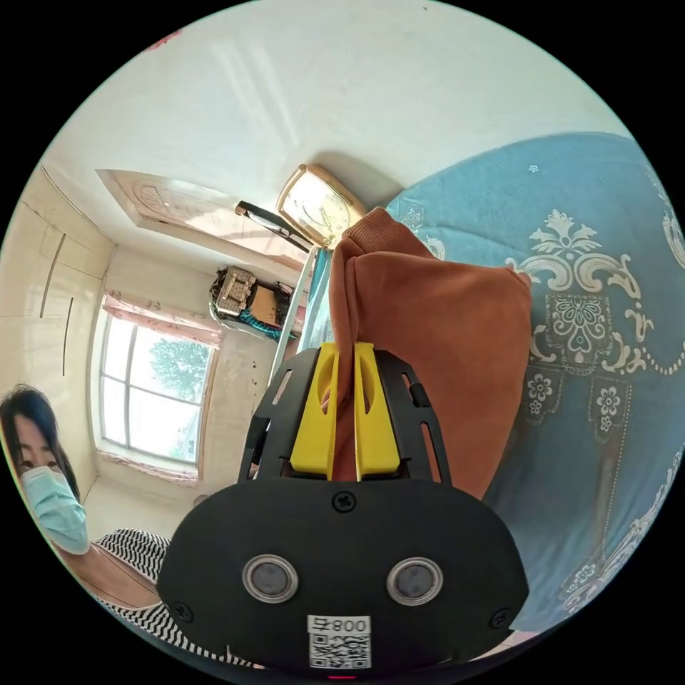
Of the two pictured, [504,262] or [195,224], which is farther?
[195,224]

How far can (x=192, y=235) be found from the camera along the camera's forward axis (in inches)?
64.34

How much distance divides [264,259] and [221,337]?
1.689 meters

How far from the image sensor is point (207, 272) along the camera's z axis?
266.1cm

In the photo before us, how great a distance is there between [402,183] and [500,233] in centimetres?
53.6

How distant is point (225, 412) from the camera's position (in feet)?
10.339

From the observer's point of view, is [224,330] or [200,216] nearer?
[200,216]

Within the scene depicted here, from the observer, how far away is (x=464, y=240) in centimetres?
40.5

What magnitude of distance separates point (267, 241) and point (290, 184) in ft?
3.632

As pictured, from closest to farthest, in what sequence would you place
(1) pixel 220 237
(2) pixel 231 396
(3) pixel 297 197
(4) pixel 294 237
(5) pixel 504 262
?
(5) pixel 504 262
(3) pixel 297 197
(4) pixel 294 237
(1) pixel 220 237
(2) pixel 231 396

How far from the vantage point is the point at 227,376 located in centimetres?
314.6

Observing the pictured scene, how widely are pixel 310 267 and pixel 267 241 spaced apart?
3.037 ft

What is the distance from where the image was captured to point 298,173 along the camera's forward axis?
2.099 ft

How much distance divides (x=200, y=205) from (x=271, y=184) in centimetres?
92.7

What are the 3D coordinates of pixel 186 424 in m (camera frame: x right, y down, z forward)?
(-3.058, 1.494, 2.967)

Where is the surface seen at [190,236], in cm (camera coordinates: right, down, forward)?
(-173.3, -123.4, 163.1)

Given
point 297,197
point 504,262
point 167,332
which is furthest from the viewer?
point 167,332

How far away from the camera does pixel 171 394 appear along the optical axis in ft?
9.249

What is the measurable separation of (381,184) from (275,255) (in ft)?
5.373

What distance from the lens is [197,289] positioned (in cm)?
270.4

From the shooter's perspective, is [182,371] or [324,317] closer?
[324,317]

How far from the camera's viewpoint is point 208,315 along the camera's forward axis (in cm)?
286.1

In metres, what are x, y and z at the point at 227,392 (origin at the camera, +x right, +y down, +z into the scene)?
(-2.084, 0.807, 3.159)
